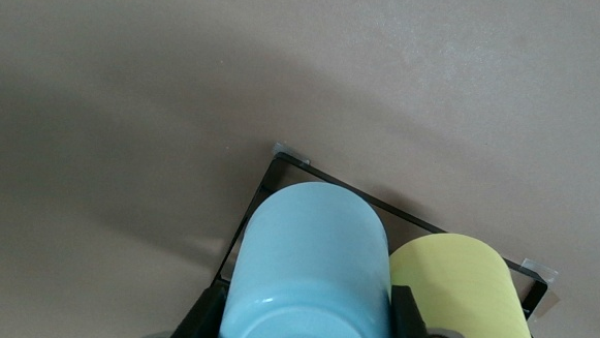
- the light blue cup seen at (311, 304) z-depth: 123 millimeters.
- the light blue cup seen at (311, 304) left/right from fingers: 4 millimeters right.
